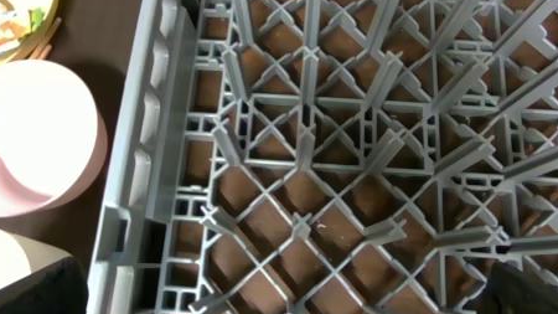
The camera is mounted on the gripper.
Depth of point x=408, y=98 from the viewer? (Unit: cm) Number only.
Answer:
33.0
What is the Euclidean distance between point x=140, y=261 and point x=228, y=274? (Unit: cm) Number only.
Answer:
7.2
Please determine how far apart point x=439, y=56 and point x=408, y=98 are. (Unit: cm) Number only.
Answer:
4.6
